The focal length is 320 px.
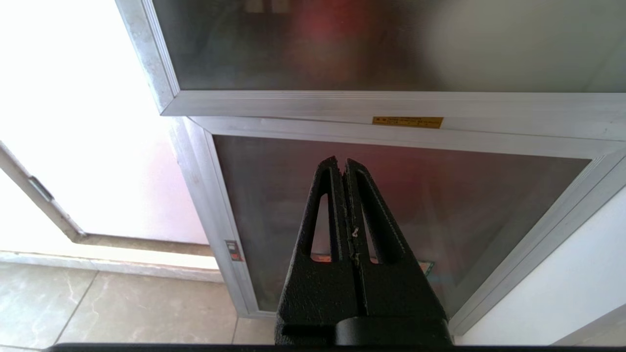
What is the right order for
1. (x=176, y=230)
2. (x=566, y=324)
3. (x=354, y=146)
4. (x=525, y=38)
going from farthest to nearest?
(x=176, y=230) > (x=566, y=324) > (x=354, y=146) > (x=525, y=38)

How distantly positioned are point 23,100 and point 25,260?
844 mm

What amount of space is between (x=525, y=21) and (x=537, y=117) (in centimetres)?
12.3

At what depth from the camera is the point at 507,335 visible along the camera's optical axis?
0.735m

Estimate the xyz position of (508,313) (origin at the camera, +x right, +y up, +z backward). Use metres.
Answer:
(0.458, -0.329, -0.735)

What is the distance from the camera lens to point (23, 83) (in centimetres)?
69.6

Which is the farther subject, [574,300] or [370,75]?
[574,300]

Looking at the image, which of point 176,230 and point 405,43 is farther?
point 176,230

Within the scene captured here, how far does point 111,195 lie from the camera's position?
95.8cm

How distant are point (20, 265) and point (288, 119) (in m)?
1.464

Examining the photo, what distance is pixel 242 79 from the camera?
393 millimetres

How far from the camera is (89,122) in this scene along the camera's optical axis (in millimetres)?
757

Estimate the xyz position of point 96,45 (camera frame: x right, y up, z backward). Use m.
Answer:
(-0.430, 0.253, -0.615)

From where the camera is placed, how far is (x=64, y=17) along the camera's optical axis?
1.913ft

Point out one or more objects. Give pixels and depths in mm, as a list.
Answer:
- yellow label (407, 121): 400 mm

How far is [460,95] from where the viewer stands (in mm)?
373

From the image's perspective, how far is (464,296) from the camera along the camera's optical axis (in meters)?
0.749

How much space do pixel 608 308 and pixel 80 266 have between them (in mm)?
1564
